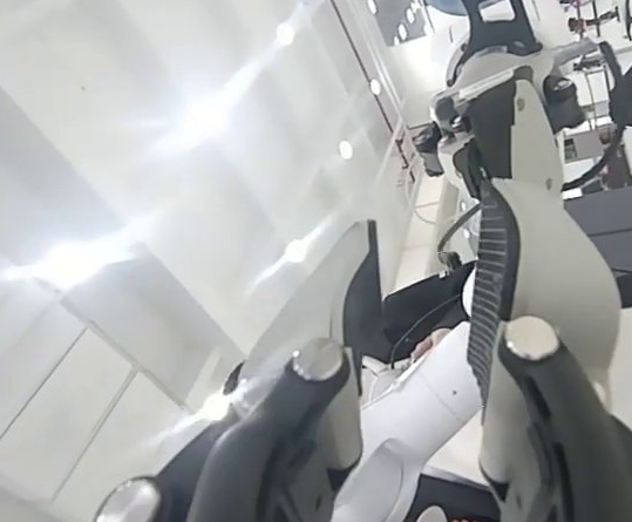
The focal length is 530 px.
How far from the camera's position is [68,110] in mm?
3907

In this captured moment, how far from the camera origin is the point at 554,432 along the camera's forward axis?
0.234 ft

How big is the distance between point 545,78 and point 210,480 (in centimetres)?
24.6

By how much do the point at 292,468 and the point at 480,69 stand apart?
0.256m

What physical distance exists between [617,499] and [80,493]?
14.816 feet

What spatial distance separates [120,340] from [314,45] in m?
3.633

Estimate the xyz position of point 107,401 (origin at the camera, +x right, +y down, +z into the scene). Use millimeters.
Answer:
(-1408, 972, 4157)

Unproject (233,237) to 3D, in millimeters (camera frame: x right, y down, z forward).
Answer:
(-671, -234, 4918)

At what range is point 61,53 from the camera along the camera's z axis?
389.3cm

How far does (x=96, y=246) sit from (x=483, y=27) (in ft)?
13.715

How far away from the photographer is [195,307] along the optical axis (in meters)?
4.644

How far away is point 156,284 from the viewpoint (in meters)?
4.511

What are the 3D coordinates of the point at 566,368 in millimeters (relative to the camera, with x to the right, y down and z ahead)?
(40, 17, 79)

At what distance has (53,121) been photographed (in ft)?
12.554

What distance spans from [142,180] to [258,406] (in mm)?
4455

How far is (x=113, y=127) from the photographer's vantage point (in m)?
4.138

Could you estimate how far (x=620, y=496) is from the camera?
0.208 ft

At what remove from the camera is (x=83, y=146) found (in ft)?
13.035
